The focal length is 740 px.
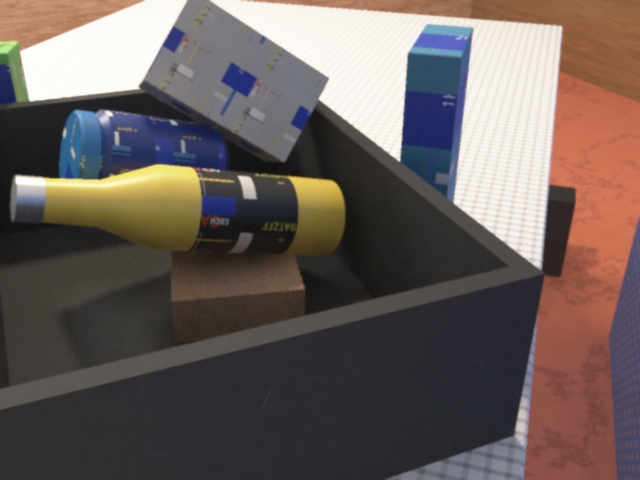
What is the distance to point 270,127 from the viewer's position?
581 mm

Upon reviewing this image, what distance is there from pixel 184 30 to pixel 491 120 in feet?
1.687

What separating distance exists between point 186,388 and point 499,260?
0.189 m

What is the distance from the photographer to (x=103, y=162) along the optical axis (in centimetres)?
52.5

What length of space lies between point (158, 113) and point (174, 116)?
0.015 metres

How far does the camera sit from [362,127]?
0.926 meters

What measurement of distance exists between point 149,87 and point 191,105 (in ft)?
0.129

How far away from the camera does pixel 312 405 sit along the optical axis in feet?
1.243

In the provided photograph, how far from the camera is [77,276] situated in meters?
0.613

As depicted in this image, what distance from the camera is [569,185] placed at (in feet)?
7.875

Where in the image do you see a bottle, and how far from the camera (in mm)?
[193, 209], 503 mm

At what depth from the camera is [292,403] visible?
0.372m

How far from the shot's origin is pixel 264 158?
2.062 ft

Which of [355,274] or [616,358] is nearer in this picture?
[355,274]

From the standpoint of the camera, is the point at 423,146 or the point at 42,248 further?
the point at 42,248

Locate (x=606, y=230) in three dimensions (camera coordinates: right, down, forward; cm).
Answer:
(82.9, -2.7, 213.7)

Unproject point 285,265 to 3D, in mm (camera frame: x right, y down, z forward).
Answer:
(-26, 19, 559)

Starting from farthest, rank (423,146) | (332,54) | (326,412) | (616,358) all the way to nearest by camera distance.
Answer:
(616,358), (332,54), (423,146), (326,412)
